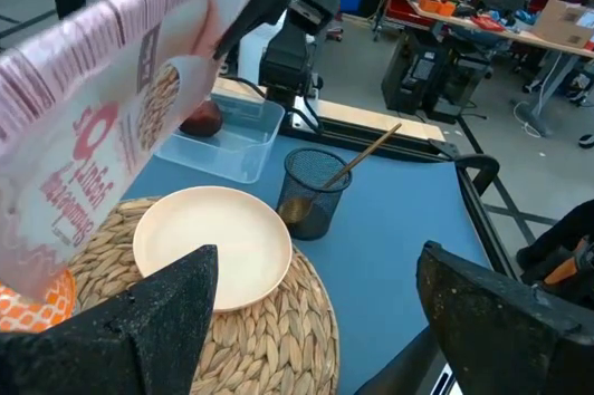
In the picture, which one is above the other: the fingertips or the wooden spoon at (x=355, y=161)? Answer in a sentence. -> In the picture, the wooden spoon at (x=355, y=161) is above the fingertips.
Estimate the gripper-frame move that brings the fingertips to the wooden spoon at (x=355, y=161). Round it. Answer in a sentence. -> In gripper coordinates, the offset from the fingertips to the wooden spoon at (x=355, y=161) is 9 centimeters right, 6 centimeters down and 35 centimeters forward.
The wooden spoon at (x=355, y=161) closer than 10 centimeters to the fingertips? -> no
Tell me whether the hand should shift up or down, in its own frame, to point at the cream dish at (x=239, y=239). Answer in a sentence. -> For pointing at the cream dish at (x=239, y=239), the required vertical shift in the gripper's own frame is down.
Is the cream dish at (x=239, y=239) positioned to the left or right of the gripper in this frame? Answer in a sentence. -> Aligning the TCP with the cream dish at (x=239, y=239) requires a shift to the left.
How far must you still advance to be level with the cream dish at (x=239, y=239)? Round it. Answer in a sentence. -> The remaining forward travel before the fingers are even with the cream dish at (x=239, y=239) is 31 centimeters.
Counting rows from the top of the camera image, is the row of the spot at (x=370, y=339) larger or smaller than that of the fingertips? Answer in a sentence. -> The row number is larger for the spot at (x=370, y=339).
